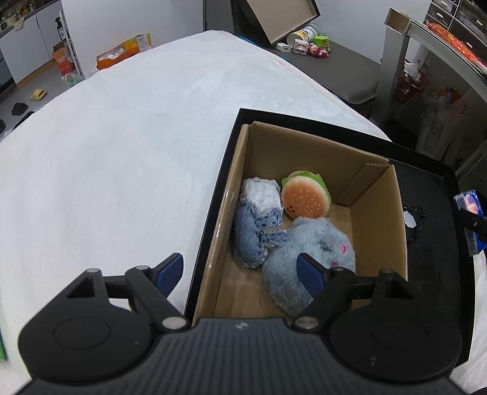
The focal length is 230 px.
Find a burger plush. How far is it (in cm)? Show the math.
Pixel: (305, 200)
Endpoints: (281, 195), (329, 193)
Size in the image = sqrt((329 - 281)^2 + (195 - 193)^2) = 48 px
True size ≈ 4.9 cm
Depth = focal length * true size / size in the image = 230 * 4.9 / 48 = 23.5 cm
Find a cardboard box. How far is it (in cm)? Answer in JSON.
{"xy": [377, 219], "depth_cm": 19.9}
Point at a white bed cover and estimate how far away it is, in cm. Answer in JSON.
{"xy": [121, 151], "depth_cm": 30.1}
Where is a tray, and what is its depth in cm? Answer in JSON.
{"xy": [432, 243], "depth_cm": 25.0}
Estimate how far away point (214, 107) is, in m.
0.35
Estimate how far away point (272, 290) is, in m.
0.17
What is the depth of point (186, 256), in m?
0.23
